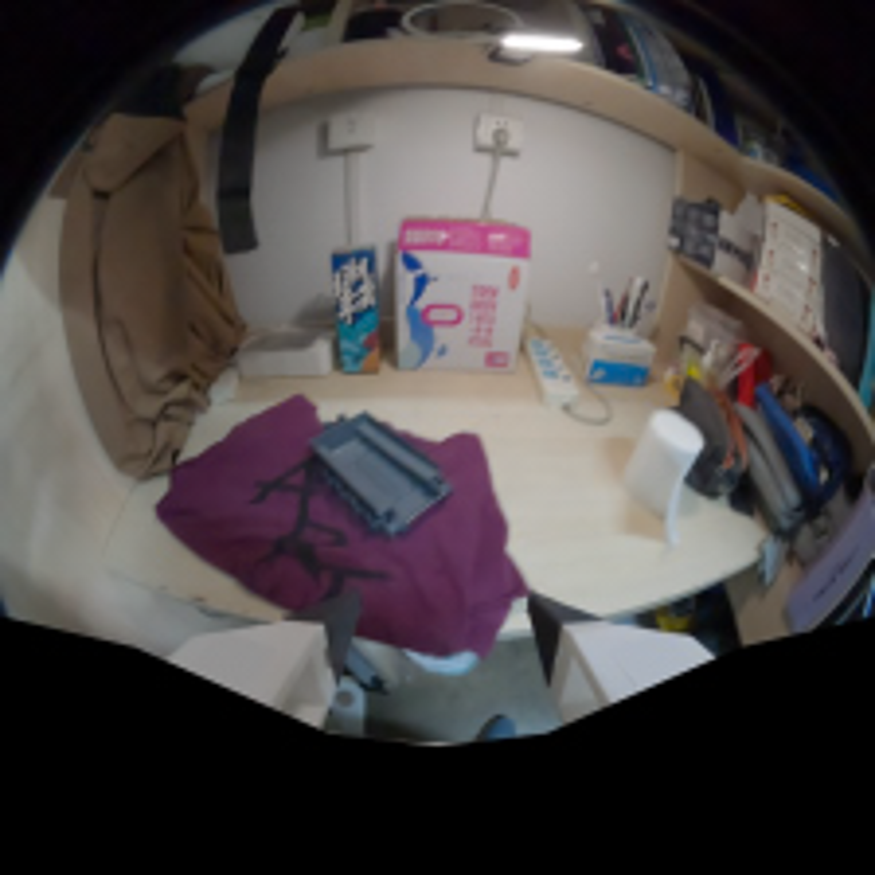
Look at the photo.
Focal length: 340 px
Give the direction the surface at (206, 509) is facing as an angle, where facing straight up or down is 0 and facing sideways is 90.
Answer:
Approximately 10 degrees.
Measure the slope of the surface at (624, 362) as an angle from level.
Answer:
Approximately 88 degrees.
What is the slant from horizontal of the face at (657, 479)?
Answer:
Approximately 89 degrees.
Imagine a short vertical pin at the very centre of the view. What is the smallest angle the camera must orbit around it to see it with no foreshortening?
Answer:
Approximately 41 degrees.
